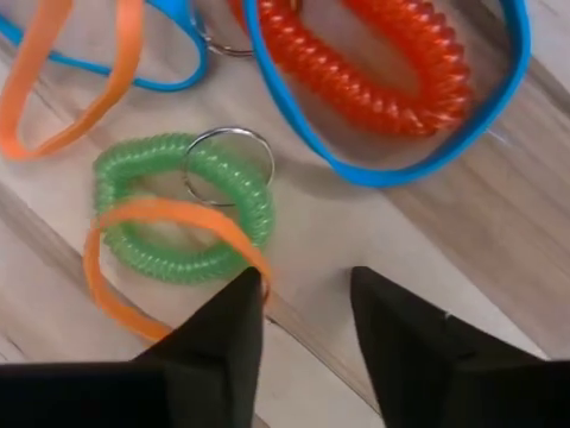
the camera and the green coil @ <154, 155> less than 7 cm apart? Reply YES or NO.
NO.

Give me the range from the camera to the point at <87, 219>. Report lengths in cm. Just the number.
11.7

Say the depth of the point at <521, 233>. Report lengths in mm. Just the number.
89

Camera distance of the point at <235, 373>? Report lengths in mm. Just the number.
64

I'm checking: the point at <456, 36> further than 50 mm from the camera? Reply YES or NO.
YES.

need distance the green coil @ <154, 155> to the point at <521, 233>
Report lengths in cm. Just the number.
8.9

